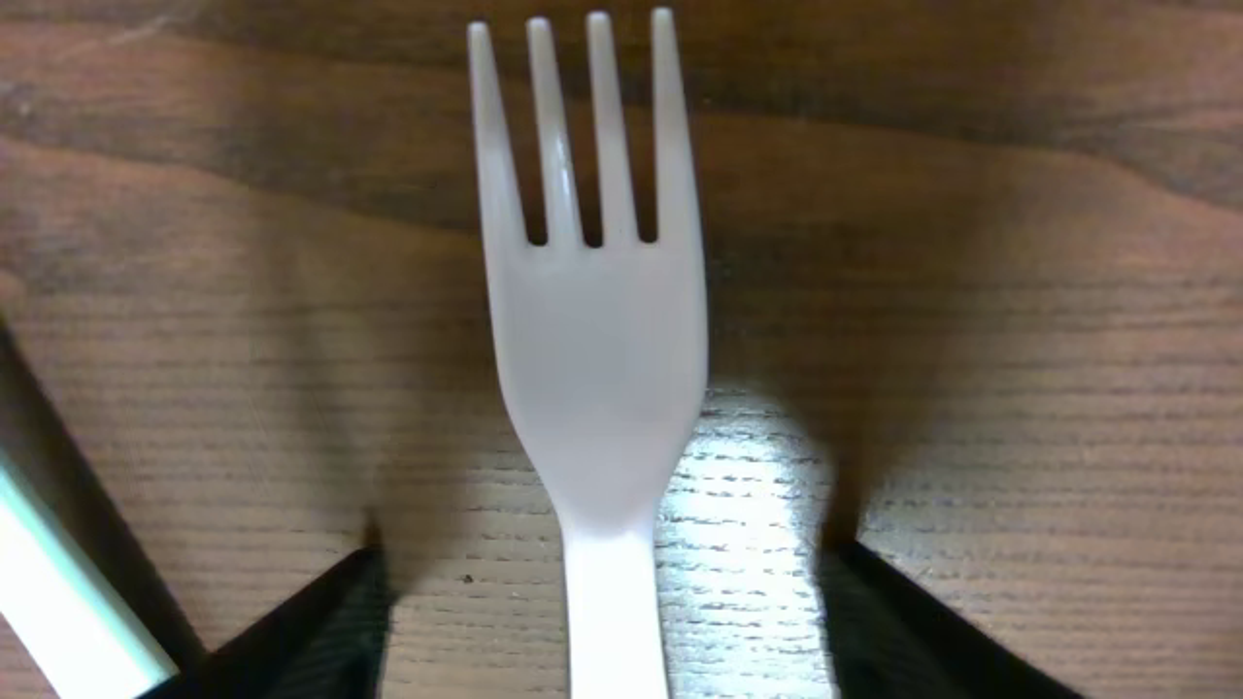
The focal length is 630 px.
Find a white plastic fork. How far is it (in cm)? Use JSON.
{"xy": [597, 309], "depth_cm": 7.7}
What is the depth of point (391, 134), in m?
0.071
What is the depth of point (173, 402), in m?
0.087
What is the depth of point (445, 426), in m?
0.087
